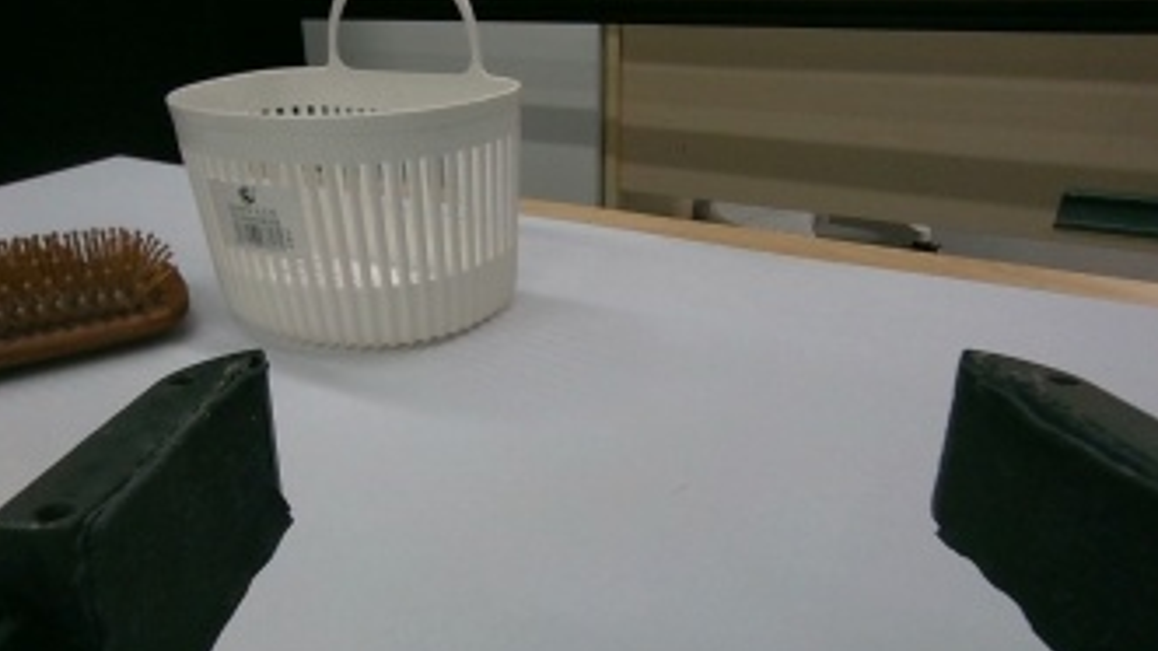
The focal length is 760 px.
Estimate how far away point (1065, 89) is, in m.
1.17
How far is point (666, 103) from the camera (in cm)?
146.1
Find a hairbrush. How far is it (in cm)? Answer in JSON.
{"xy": [8, 313], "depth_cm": 31.1}
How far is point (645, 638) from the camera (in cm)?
18.7
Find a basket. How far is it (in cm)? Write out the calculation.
Location: (348, 215)
Opposite edges: (196, 207), (518, 113)
Size in pixels = √((518 − 196)² + (207 − 113)²) = 335 px
Real size ≈ 14.4 cm
Depth = focal length × real size ÷ size in pixels = 760 × 14.4 ÷ 335 = 32.7 cm
